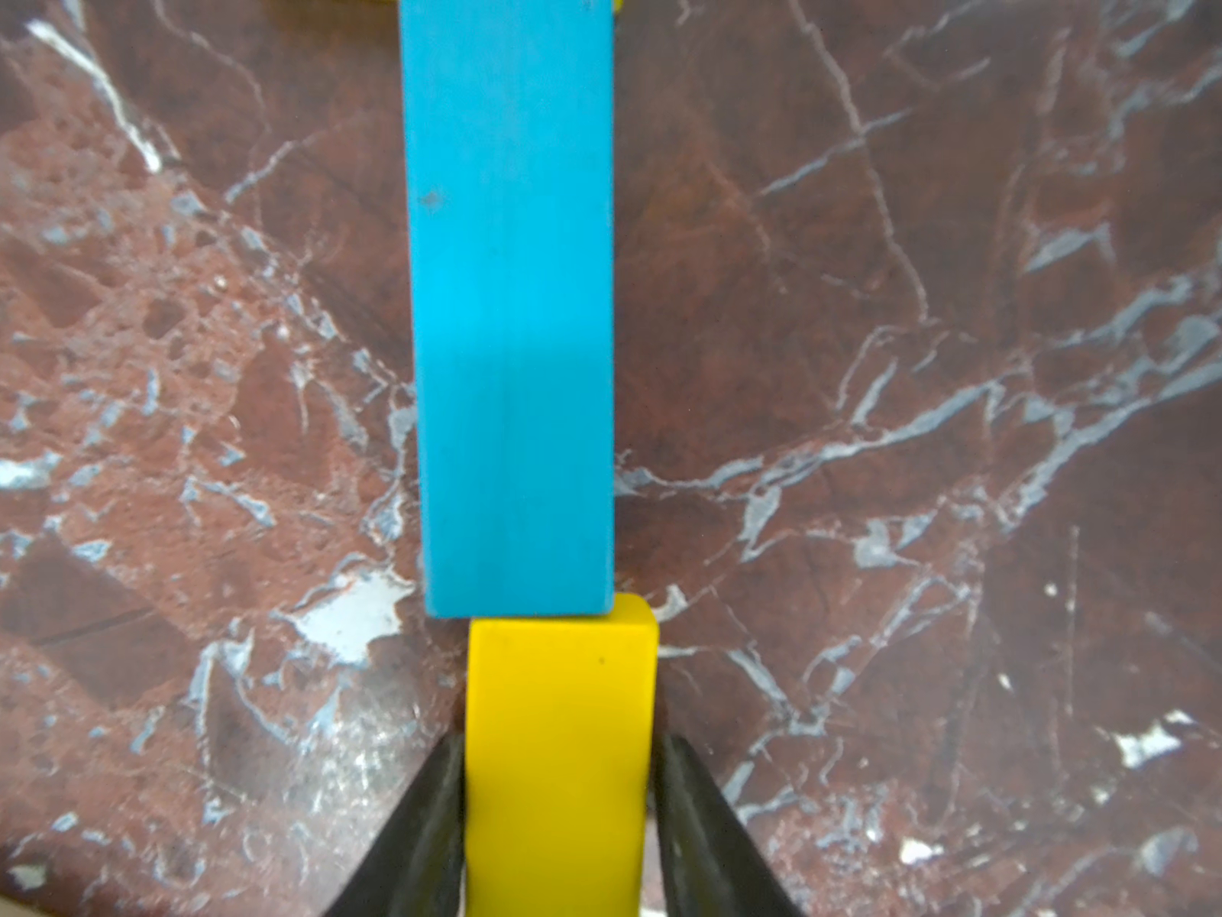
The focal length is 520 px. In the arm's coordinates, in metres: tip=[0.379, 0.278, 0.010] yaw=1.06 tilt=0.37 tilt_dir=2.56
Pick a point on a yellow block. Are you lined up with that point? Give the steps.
Yellow block: at (557, 740)
Where the gripper would land: (564, 754)
Gap right in the picture ≈ -0.001 m
Gap up in the picture ≈ 0.011 m
Picture right, in the arm's axes = (cos(yaw), sin(yaw)) = (cos(1.06), sin(1.06)) = (0.489, 0.872)
Picture up, in the arm's axes = (-sin(yaw), cos(yaw)) = (-0.872, 0.489)
Move = gap right * picture right + gap up * picture up = -0.001 * (0.489, 0.872) + 0.011 * (-0.872, 0.489) = (-0.010, 0.005) m
Target = tip + move = (0.379, 0.278) + (-0.010, 0.005) = (0.369, 0.283) m
Length of the move = sqrt((-0.010)^2 + 0.005^2) = 0.011 m
Lined up (within 0.02 m)? 0.011 < 0.02, so yes
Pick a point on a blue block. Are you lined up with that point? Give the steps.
Blue block: at (507, 65)
Where the gripper would land: (564, 754)
Gap right in the picture ≈ -0.008 m
Gap up in the picture ≈ 0.103 m
Picture right, in the arm's axes = (cos(yaw), sin(yaw)) = (cos(1.06), sin(1.06)) = (0.489, 0.872)
Picture up, in the arm's axes = (-sin(yaw), cos(yaw)) = (-0.872, 0.489)
Move = gap right * picture right + gap up * picture up = -0.008 * (0.489, 0.872) + 0.103 * (-0.872, 0.489) = (-0.094, 0.043) m
Target = tip + move = (0.379, 0.278) + (-0.094, 0.043) = (0.285, 0.321) m
Length of the move = sqrt((-0.094)^2 + 0.043^2) = 0.103 m
Lined up (within 0.02 m)? 0.103 >= 0.02, so no
